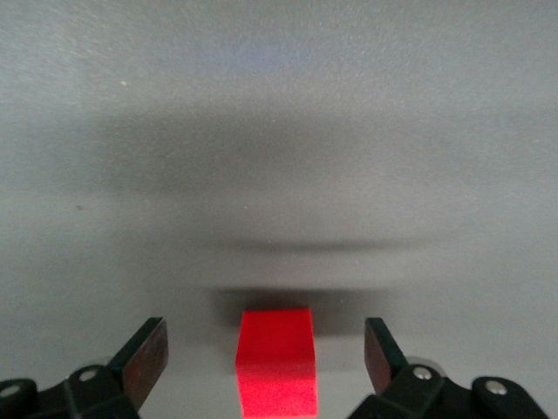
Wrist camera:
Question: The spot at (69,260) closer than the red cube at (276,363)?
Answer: nope

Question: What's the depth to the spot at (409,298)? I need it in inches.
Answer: The spot at (409,298) sits about 6.5 inches away.

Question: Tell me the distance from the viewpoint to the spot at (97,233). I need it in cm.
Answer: Approximately 15.3 centimeters.

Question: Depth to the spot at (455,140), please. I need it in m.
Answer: The spot at (455,140) sits about 0.140 meters away.

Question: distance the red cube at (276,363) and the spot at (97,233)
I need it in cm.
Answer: Estimated: 9.9 centimeters.

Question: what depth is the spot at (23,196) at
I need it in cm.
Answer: Estimated at 14.7 centimeters.

